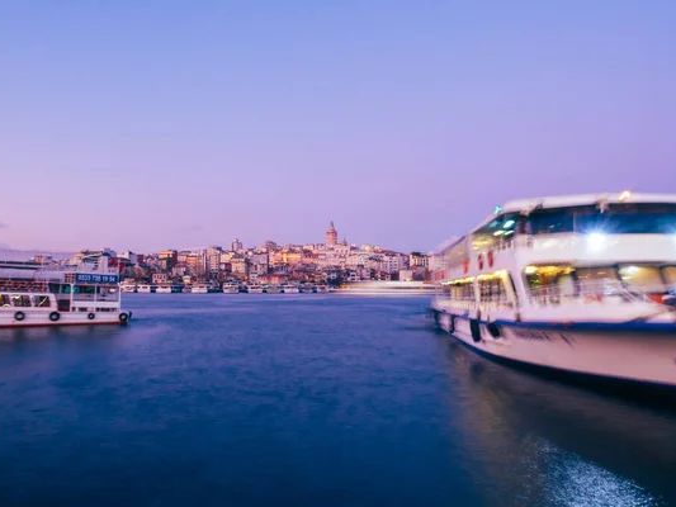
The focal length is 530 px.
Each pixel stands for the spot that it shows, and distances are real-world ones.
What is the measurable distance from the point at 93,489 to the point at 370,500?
637cm

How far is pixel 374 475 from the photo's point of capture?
13089 mm

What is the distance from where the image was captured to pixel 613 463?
13433 mm

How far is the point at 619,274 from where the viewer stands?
21.9 meters

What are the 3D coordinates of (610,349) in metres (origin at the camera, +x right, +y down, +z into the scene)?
(9.29, 3.27, 18.16)

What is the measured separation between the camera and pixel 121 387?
24.2 metres

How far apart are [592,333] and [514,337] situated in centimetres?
581

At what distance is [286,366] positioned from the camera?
30356 millimetres

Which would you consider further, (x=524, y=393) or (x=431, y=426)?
(x=524, y=393)

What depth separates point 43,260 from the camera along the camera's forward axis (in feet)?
173

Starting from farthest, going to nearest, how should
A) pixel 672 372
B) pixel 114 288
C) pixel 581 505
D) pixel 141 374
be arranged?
pixel 114 288
pixel 141 374
pixel 672 372
pixel 581 505

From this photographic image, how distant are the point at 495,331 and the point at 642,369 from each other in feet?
29.5

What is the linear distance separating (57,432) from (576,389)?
1855 centimetres

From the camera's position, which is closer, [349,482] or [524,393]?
[349,482]

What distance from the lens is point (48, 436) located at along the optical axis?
53.2 ft

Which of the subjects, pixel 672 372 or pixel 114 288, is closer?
pixel 672 372

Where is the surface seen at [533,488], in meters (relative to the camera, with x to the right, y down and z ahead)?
(4.43, 5.34, 12.06)

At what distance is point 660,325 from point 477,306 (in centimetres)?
1526

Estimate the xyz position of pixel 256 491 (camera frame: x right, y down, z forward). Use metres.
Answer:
(-1.87, 5.48, 12.12)

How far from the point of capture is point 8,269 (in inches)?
1912

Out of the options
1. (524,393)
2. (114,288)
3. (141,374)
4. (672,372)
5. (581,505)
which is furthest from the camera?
(114,288)

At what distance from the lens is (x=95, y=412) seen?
19340 mm

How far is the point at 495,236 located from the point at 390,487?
2075cm
